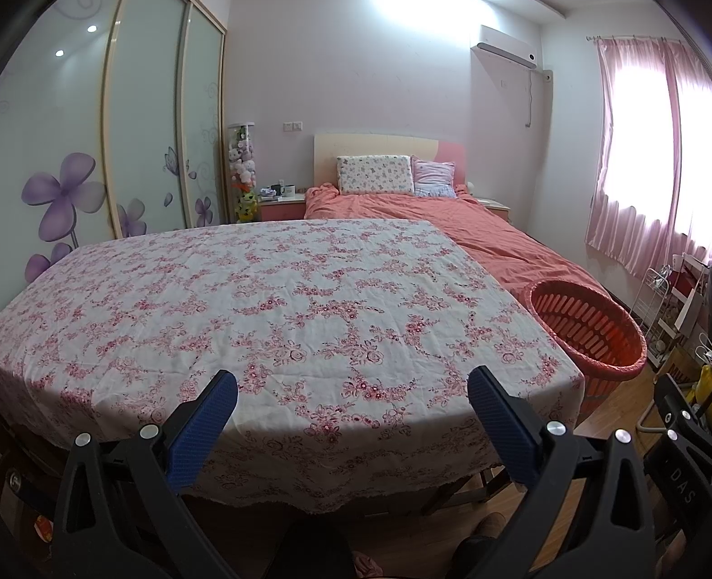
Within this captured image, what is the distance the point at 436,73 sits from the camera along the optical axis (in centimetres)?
212.1

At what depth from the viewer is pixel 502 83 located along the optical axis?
217.3 cm

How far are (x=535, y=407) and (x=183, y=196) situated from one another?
2.138 meters

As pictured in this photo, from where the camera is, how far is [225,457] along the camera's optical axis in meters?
0.201

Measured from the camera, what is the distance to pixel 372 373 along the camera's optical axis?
25.9 centimetres

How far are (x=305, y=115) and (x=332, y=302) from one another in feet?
8.311

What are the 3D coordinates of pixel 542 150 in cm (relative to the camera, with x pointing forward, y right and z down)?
(255.0, 229.9, -171.5)

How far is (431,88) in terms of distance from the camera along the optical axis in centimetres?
221.1

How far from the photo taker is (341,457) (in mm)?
213

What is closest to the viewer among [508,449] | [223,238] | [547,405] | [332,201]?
[508,449]

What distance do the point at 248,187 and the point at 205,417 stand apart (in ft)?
8.599

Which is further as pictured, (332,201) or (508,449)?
(332,201)

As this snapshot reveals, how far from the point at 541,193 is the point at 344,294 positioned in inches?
137.50

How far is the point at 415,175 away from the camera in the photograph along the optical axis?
2.438m

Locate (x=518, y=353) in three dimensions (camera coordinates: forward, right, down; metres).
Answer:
(0.281, 0.191, 0.074)

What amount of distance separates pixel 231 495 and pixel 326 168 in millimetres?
2572

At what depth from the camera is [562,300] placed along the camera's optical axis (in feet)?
1.589

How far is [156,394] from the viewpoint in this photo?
206 mm

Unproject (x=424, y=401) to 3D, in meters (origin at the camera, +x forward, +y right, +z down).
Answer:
(0.229, 0.061, 0.099)

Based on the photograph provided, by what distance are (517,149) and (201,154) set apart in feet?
10.772

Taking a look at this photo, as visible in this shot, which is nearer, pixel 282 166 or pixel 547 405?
pixel 547 405

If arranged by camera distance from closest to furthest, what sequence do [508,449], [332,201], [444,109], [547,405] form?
[508,449] → [547,405] → [332,201] → [444,109]

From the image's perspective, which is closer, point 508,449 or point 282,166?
point 508,449
